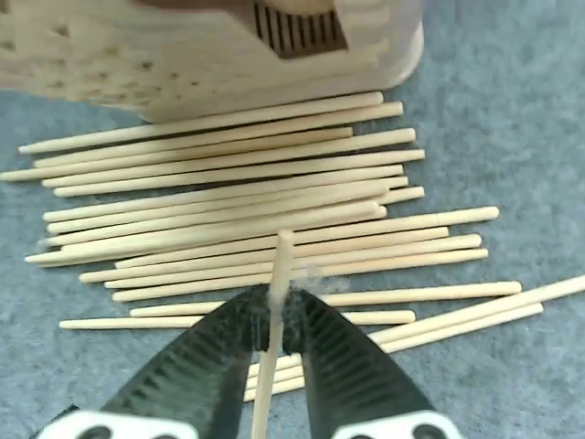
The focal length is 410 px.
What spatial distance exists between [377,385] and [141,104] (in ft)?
0.471

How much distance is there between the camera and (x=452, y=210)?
184 millimetres

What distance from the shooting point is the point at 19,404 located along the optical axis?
0.253 m

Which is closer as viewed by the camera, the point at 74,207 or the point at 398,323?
the point at 398,323

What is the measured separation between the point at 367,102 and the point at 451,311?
4.01 inches

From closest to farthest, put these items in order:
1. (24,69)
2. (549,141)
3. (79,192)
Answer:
(24,69), (549,141), (79,192)

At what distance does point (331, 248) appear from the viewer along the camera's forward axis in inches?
7.62

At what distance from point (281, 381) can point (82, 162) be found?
15.2cm

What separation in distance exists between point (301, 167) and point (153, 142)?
2.96 inches

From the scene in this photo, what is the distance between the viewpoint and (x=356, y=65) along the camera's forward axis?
15.3 centimetres

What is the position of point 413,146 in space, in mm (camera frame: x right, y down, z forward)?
(49, -32, 183)

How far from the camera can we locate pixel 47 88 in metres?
0.130

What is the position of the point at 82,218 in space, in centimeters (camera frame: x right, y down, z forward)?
(-11.7, -0.1, 21.9)

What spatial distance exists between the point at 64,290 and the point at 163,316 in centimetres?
6.3

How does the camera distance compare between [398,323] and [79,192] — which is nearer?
[398,323]

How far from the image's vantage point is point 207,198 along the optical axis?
0.663 feet

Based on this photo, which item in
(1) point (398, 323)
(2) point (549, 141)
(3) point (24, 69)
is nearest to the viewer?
(3) point (24, 69)

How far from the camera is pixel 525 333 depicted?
185 millimetres

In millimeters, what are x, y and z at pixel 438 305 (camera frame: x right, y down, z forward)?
(63, 40, 192)

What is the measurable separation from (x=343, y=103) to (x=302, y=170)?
0.114ft

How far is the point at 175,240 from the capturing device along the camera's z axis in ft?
0.678

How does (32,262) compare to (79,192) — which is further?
(32,262)

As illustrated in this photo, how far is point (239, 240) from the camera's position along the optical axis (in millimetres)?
203
